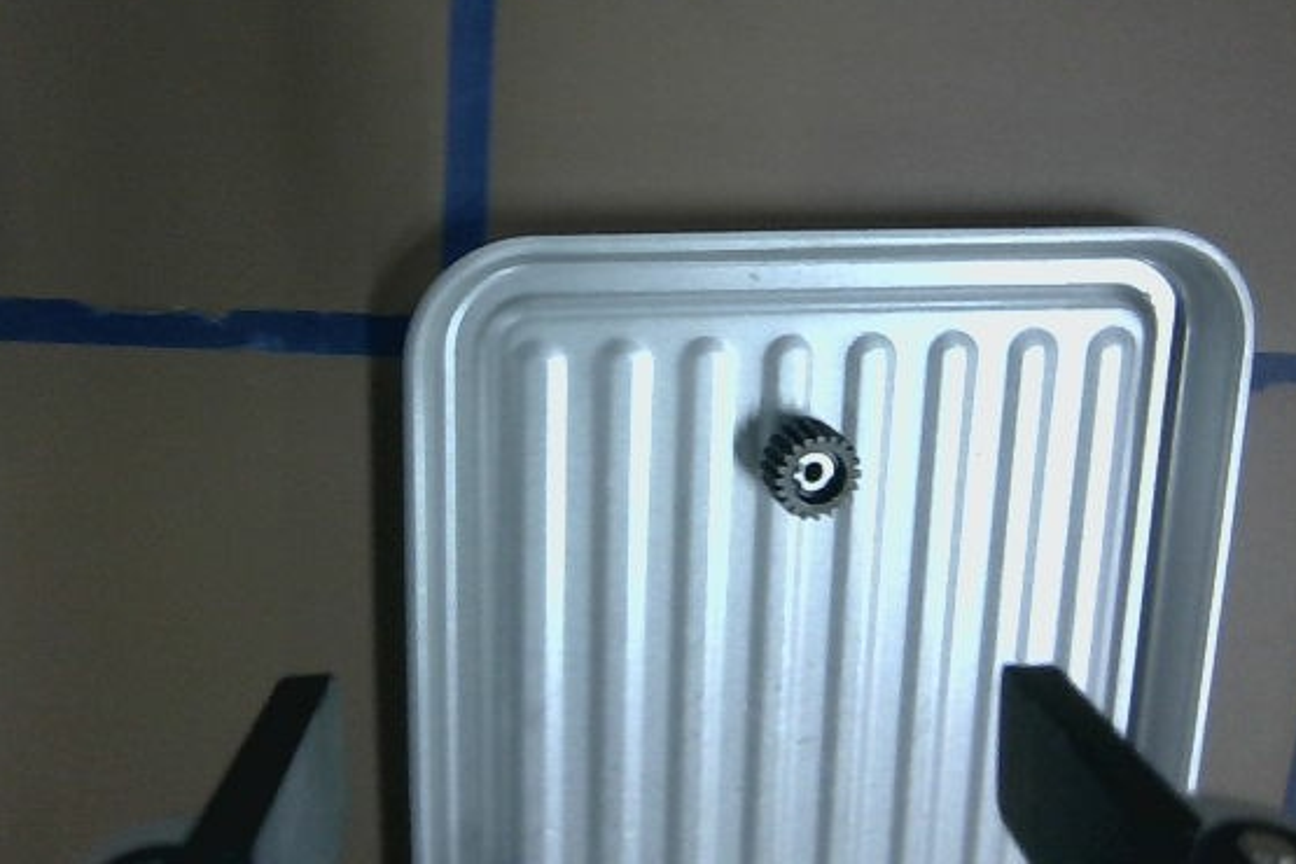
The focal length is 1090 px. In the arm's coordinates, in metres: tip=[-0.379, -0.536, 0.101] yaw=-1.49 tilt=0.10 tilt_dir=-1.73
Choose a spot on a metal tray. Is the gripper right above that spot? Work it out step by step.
Metal tray: pixel (666, 666)
Going straight down, the gripper lands at: (587, 484)
Offset right in the picture ≈ 0.019 m
Offset up in the picture ≈ -0.050 m
Picture right, in the arm's axes = (cos(yaw), sin(yaw)) = (cos(-1.49), sin(-1.49)) = (0.081, -0.997)
Picture up, in the arm's axes = (-sin(yaw), cos(yaw)) = (0.997, 0.081)
Move = offset right · picture right + offset up · picture up = 0.019 · (0.081, -0.997) + (-0.050) · (0.997, 0.081) = (-0.048, -0.023) m
New position = tip + move = (-0.379, -0.536) + (-0.048, -0.023) = (-0.427, -0.559) m
Length of the move = √((-0.048)² + (-0.023)²) = 0.053 m
Lined up (within 0.02 m)? 0.053 ≥ 0.02, so no
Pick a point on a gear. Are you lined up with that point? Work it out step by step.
Gear: pixel (813, 468)
Going straight down, the gripper lands at: (587, 484)
Offset right in the picture ≈ 0.055 m
Offset up in the picture ≈ 0.003 m
Picture right, in the arm's axes = (cos(yaw), sin(yaw)) = (cos(-1.49), sin(-1.49)) = (0.081, -0.997)
Picture up, in the arm's axes = (-sin(yaw), cos(yaw)) = (0.997, 0.081)
Move = offset right · picture right + offset up · picture up = 0.055 · (0.081, -0.997) + 0.003 · (0.997, 0.081) = (0.007, -0.055) m
New position = tip + move = (-0.379, -0.536) + (0.007, -0.055) = (-0.372, -0.591) m
Length of the move = √(0.007² + (-0.055)²) = 0.055 m
Lined up (within 0.02 m)? 0.055 ≥ 0.02, so no
